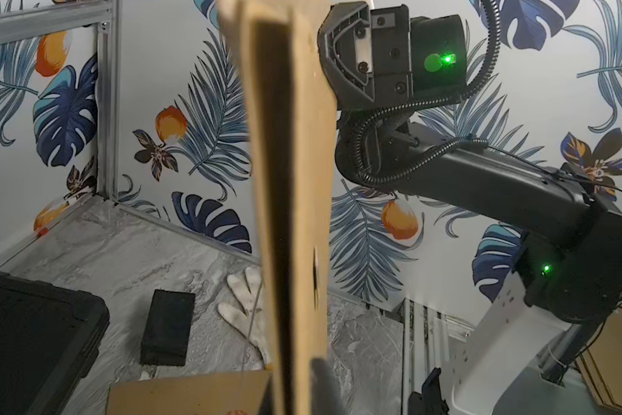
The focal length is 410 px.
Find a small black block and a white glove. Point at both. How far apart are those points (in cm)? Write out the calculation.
Small black block: pixel (171, 310), depth: about 68.1 cm
White glove: pixel (247, 287), depth: about 80.2 cm
Difference across the image: about 11.2 cm
Depth difference = 80.2 - 68.1 = 12.1 cm
Straight-line distance = sqrt(difference across the image^2 + depth difference^2) = sqrt(11.2^2 + 12.1^2) = 16.5 cm
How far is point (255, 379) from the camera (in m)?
0.652
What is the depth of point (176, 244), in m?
0.861
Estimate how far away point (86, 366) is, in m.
0.577
